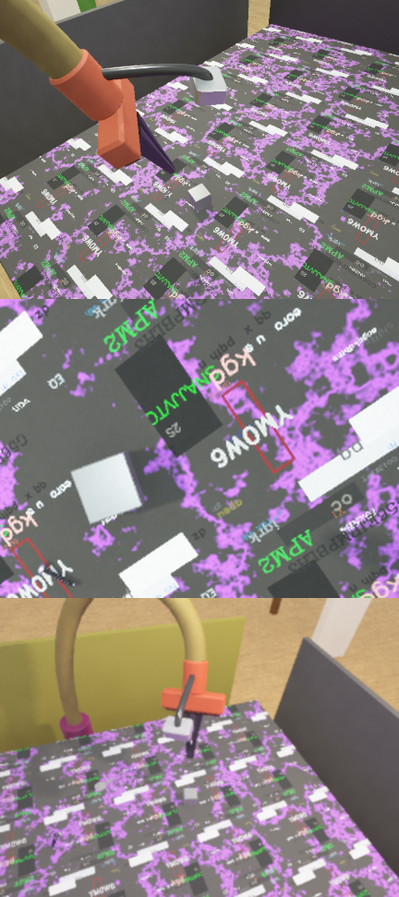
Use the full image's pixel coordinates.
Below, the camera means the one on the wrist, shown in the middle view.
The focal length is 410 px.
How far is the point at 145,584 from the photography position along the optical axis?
0.258m

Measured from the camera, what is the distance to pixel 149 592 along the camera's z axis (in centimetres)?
25.9

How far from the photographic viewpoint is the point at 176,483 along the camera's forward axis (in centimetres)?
26.1

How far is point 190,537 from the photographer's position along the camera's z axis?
10.30 inches

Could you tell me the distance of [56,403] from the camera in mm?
255

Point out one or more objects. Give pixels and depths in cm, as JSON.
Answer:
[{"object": "bolt", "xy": [55, 575], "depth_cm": 24.8}, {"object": "block", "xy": [108, 488], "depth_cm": 22.6}]
